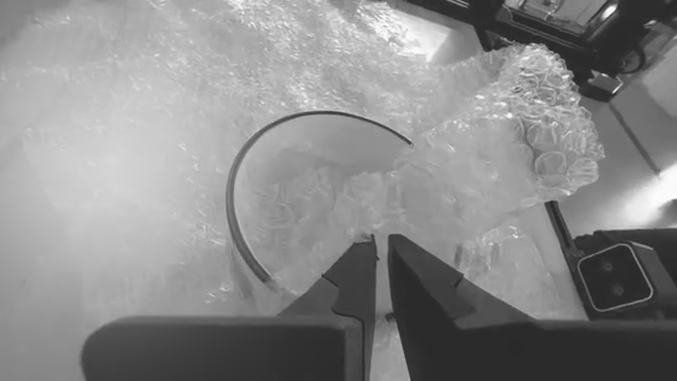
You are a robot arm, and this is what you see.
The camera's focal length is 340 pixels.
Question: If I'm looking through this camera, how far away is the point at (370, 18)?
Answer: Depth: 435 mm.

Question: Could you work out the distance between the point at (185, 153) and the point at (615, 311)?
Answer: About 332 mm, straight-line.

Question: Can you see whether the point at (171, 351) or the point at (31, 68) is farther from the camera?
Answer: The point at (31, 68) is the more distant one.

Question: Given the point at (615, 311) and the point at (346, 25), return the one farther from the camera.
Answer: The point at (346, 25) is deeper.

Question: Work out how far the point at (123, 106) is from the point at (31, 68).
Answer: ~64 mm

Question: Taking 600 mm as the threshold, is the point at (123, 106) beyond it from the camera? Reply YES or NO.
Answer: NO.

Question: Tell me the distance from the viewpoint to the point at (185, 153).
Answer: Around 237 mm.

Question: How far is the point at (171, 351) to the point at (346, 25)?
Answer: Best guess: 429 mm.

